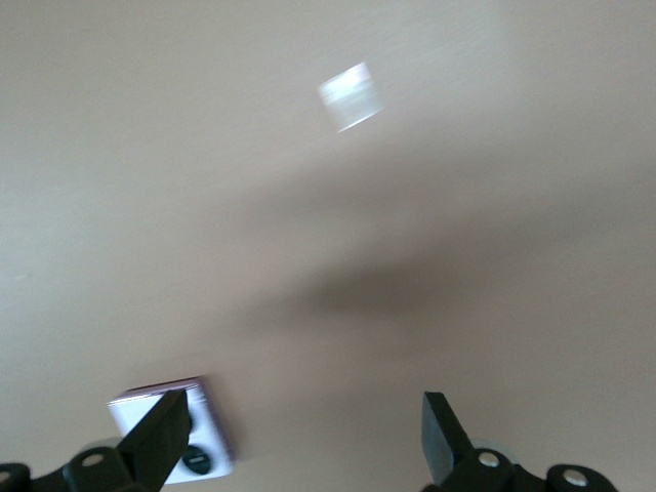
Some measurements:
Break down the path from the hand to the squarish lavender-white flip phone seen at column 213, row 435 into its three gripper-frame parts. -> 0.083 m left, 0.097 m down and 0.141 m forward from the fingertips.
